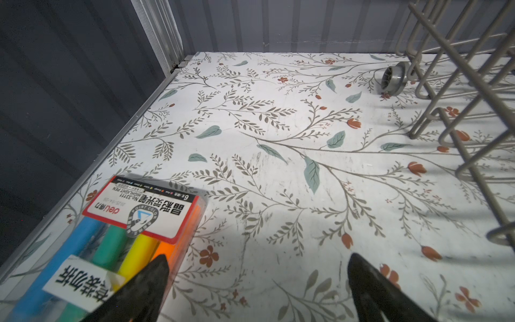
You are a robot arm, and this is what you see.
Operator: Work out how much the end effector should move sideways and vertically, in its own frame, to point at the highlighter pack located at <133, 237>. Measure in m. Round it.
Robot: It's 0.09 m to the left and 0.02 m down.
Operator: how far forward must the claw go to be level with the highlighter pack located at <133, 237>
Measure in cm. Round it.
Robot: 4 cm forward.
